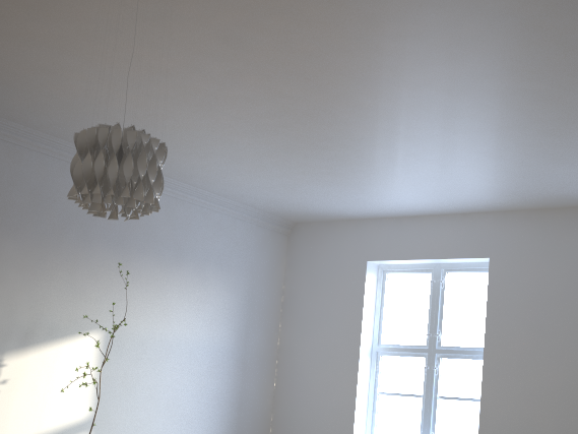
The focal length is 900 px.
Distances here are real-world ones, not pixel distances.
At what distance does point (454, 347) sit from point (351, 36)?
13.3 feet

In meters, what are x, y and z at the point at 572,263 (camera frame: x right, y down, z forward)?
(2.22, 0.36, 6.95)

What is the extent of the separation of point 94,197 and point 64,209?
3.36 meters

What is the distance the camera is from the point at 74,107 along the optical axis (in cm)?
578

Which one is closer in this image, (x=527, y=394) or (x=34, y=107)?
(x=34, y=107)

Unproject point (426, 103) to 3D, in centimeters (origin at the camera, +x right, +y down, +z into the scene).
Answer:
(77, -63, 506)

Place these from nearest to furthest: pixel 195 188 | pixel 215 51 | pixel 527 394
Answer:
1. pixel 215 51
2. pixel 527 394
3. pixel 195 188

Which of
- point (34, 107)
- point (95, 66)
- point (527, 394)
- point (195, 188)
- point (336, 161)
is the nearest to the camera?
point (95, 66)

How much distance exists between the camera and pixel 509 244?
7.31 m

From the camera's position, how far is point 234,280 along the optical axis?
8075mm

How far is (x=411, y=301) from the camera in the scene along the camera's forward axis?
26.4 ft

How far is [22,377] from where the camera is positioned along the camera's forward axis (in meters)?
6.26

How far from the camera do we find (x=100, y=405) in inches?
267

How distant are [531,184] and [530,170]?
38cm

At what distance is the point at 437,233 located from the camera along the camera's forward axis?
7.75 meters

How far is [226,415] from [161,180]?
4764mm

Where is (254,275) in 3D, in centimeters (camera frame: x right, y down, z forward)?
(-32, 54, 830)

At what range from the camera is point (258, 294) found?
8.34 m

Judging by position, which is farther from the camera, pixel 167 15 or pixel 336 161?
pixel 336 161

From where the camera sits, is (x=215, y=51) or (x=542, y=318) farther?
(x=542, y=318)

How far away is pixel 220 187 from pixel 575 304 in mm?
3006

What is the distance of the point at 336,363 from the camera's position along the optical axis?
26.5 feet

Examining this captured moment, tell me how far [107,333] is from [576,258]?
3.67 m
